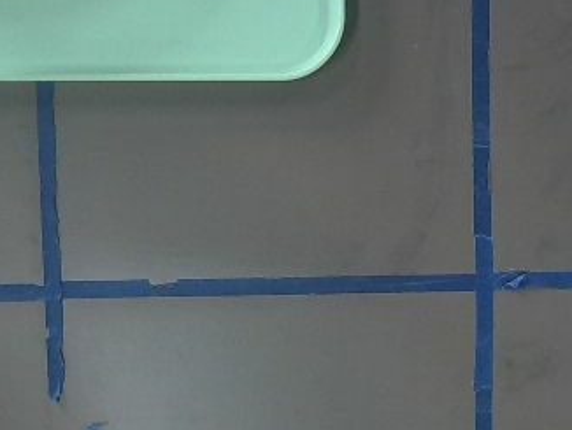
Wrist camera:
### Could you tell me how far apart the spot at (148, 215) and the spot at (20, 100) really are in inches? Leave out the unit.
3.7

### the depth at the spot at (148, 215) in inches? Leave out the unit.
18.4

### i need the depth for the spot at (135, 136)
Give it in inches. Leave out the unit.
18.5

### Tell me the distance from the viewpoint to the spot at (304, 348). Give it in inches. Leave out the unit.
18.0

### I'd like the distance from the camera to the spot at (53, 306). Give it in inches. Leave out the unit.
18.6

